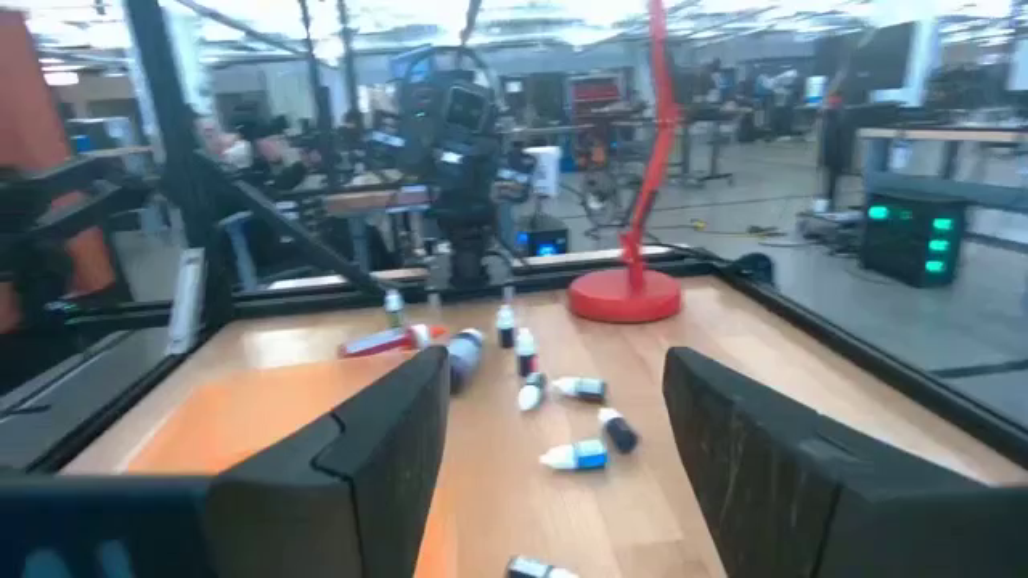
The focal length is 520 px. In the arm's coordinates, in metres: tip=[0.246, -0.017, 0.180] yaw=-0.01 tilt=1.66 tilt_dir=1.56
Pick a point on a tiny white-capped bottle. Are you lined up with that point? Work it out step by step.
Tiny white-capped bottle: at (583, 455)
Where the gripper would land if it went straight down: below the picture
Gap right in the picture: about 0.025 m
Gap up in the picture: about 0.229 m
Picture right, in the arm's axes = (cos(yaw), sin(yaw)) = (cos(-0.01), sin(-0.01)) = (1.000, -0.010)
Picture up, in the arm's axes = (-sin(yaw), cos(yaw)) = (0.010, 1.000)
Move = gap right * picture right + gap up * picture up = 0.025 * (1.000, -0.010) + 0.229 * (0.010, 1.000) = (0.027, 0.229) m
Goal = tip + move = (0.246, -0.017) + (0.027, 0.229) = (0.273, 0.212) m
Length of the move = sqrt(0.027^2 + 0.229^2) = 0.231 m
Lined up (within 0.02 m)? 0.231 >= 0.02, so no
